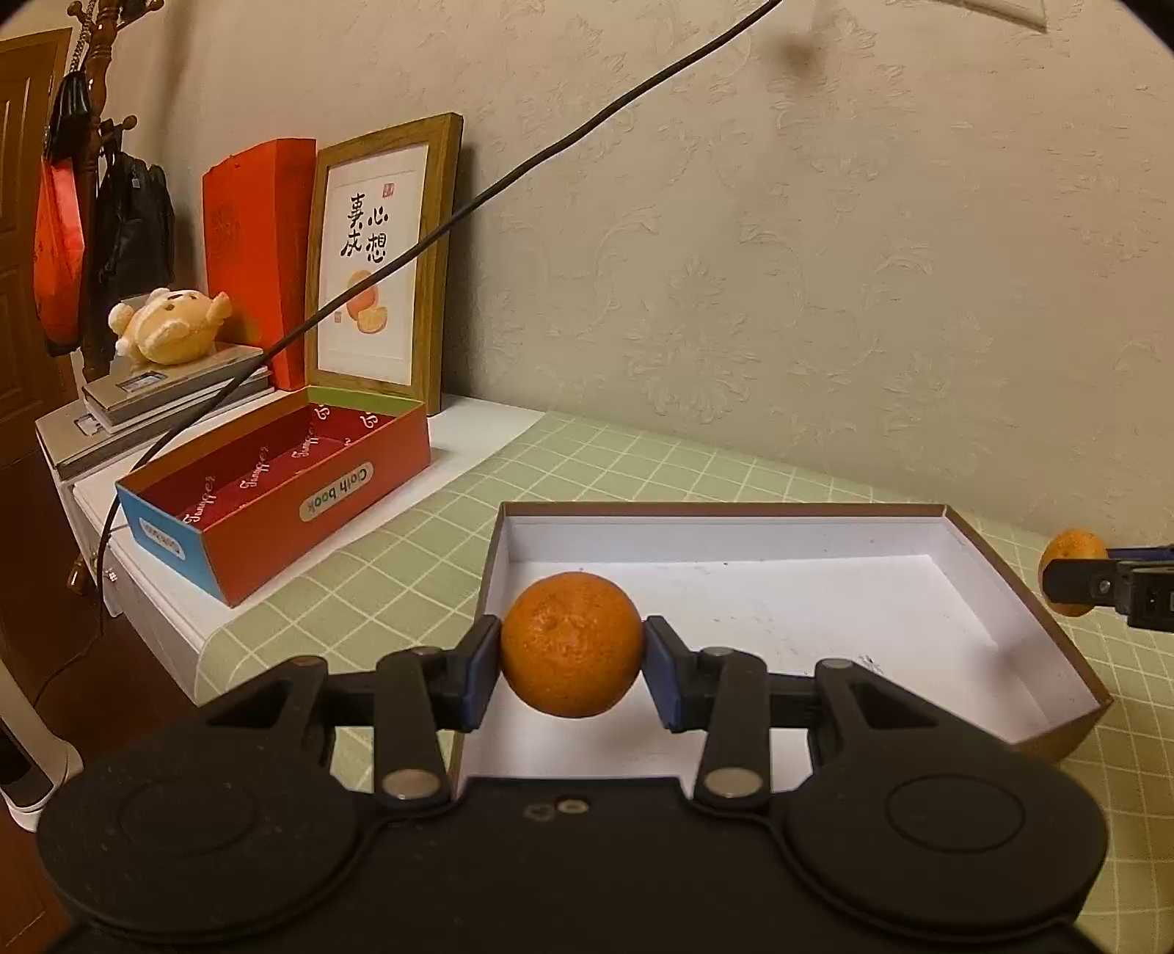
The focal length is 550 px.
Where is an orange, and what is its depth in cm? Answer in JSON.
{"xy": [572, 634], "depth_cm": 13.2}
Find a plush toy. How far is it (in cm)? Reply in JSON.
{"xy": [173, 329], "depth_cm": 57.9}
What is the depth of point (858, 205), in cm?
37.9
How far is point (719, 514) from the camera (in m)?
0.344
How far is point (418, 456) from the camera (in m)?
0.464
